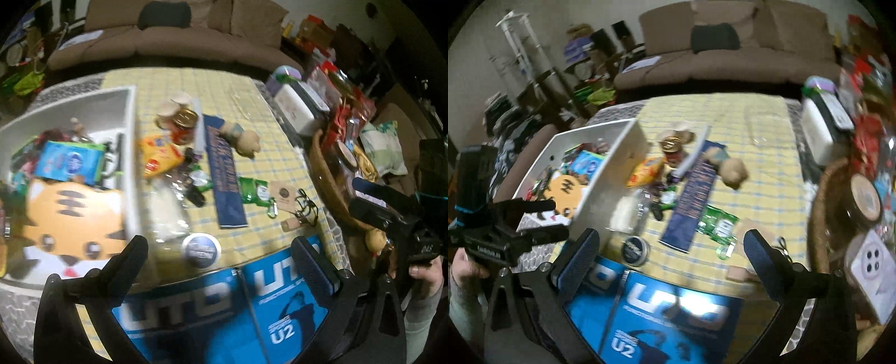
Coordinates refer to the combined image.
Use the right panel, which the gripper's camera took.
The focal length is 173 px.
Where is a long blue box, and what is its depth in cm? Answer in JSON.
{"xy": [692, 196], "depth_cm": 33.8}
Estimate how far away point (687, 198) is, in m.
0.338
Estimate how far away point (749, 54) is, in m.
0.844
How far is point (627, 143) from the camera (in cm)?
37.8
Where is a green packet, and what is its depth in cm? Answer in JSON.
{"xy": [718, 224], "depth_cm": 29.4}
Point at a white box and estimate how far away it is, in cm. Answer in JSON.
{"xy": [815, 131], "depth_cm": 27.3}
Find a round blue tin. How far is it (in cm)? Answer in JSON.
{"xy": [635, 249], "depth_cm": 29.3}
